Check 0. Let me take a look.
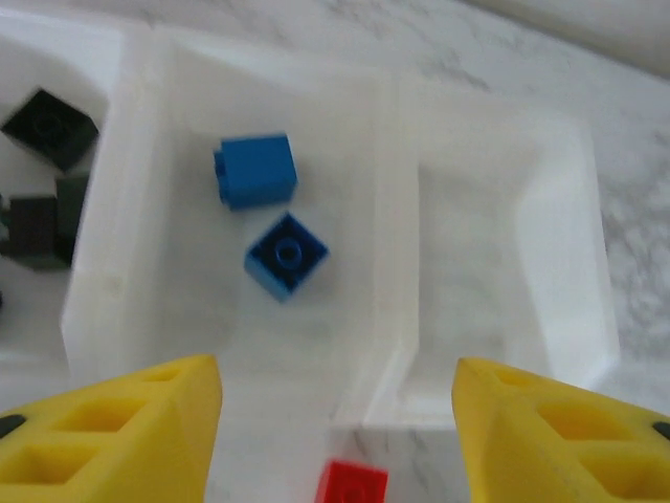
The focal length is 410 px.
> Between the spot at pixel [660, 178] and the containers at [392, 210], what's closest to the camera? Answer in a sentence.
Of the spot at pixel [660, 178] and the containers at [392, 210], the shallower in depth is the containers at [392, 210].
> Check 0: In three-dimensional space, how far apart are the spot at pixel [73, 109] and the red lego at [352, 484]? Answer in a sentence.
From the spot at pixel [73, 109] to the red lego at [352, 484] it is 9.9 inches.
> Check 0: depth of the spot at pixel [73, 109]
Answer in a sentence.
Looking through the camera, the spot at pixel [73, 109] is about 8.8 inches away.
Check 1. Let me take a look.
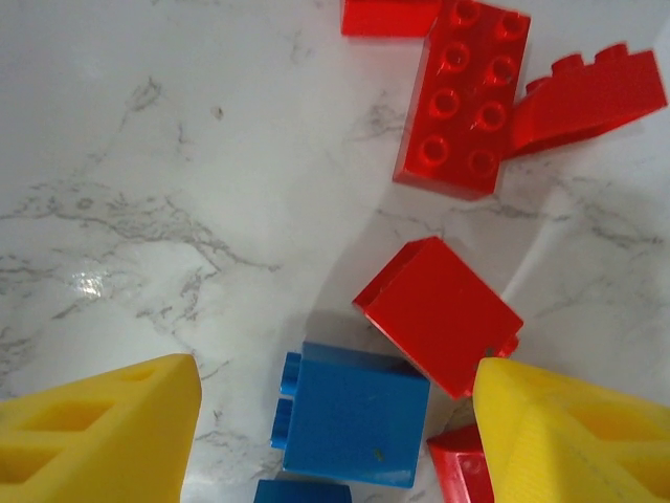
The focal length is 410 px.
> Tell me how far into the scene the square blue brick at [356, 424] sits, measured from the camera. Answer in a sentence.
From the lens, the square blue brick at [356, 424] is about 4.6 inches away.
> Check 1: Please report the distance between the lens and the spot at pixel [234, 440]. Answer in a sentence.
The spot at pixel [234, 440] appears at a camera distance of 5.7 inches.
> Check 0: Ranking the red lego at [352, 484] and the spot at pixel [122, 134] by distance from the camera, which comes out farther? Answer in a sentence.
Of the red lego at [352, 484] and the spot at pixel [122, 134], the camera is farther from the red lego at [352, 484].
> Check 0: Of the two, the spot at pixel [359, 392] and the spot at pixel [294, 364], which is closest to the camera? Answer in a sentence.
Between the spot at pixel [294, 364] and the spot at pixel [359, 392], the nearer to the camera turns out to be the spot at pixel [359, 392].
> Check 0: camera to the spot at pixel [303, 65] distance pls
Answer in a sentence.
The distance from the camera to the spot at pixel [303, 65] is 8.0 inches.
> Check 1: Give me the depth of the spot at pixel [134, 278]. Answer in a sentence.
The distance from the camera to the spot at pixel [134, 278] is 5.7 inches.
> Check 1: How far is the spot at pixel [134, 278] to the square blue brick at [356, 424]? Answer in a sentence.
The straight-line distance between the spot at pixel [134, 278] and the square blue brick at [356, 424] is 3.6 inches.
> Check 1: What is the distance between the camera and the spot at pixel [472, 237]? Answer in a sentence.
The distance from the camera to the spot at pixel [472, 237] comes out to 6.1 inches.
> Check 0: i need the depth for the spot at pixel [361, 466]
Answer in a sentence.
The spot at pixel [361, 466] lies at roughly 8.4 inches from the camera.
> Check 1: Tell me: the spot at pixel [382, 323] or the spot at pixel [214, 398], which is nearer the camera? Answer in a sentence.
Depth-wise, of the spot at pixel [382, 323] and the spot at pixel [214, 398], the nearer is the spot at pixel [382, 323].
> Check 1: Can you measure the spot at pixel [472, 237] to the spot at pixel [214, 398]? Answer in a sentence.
The segment joining the spot at pixel [472, 237] and the spot at pixel [214, 398] has a length of 4.4 inches.
